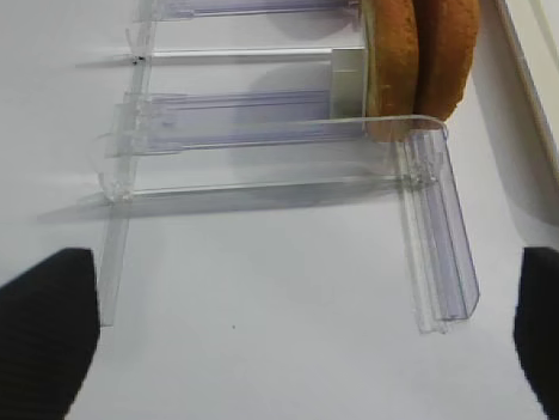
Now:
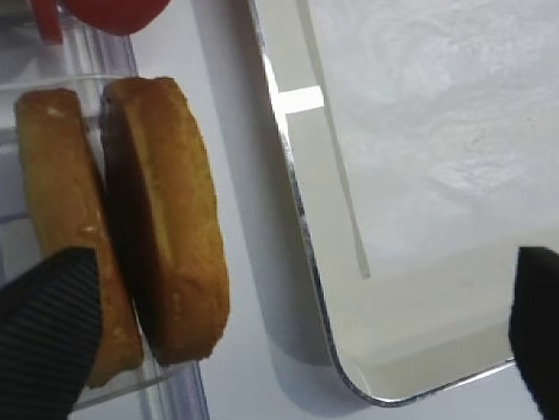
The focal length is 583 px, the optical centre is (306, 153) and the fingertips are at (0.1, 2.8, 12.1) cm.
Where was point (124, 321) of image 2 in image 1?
[410, 23]
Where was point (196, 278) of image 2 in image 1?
out of view
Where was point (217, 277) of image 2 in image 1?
out of view
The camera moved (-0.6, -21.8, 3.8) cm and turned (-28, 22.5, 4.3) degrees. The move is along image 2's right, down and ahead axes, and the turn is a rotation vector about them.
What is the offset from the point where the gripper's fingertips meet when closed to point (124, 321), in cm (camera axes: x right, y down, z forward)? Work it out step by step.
Same point in image 1: (410, 23)
Lens distortion: small
Corrected for the turn = (410, 23) rotated by (28, -22.5, -4.3) degrees = (142, -355)
Disparity in y = -355 - 321 = -676 px
Pixels from centre = -355 - 153 = -508 px
Depth = (focal length × move down - pixels from centre × move ahead) / disparity = (583 × (-21.8) - (-508) × 3.8) / (-676) = (-12709.4 - (-1930.4)) / (-676) = -10779 / (-676) = 15.9 cm
Right of the camera = (x - centre x) × depth / focal length = (124 - 306) × 15.9 / 583 = -5.0 cm
Down from the camera = (y - centre y) × depth / focal length = (321 - 153) × 15.9 / 583 = 4.6 cm
Offset = (right, down, depth) - fingertips = (-5.0, 4.6, 15.9) - (0.1, 2.8, 12.1) = (-5.1, 1.8, 3.8) cm
Would the fingertips close on that exact spot? no
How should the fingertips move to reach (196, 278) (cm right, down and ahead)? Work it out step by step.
Same point in image 1: out of view, so can't triangulate
Depth ≈ 15.7 cm
Right of the camera = (x - centre x) × depth / focal length = (196 - 306) × 15.7 / 583 = -3.0 cm
Down from the camera = (y - centre y) × depth / focal length = (278 - 153) × 15.7 / 583 = 3.4 cm
Offset = (right, down, depth) - fingertips = (-3.0, 3.4, 15.7) - (0.1, 2.8, 12.1) = (-3.1, 0.6, 3.6) cm
Would the fingertips close on that exact spot? no
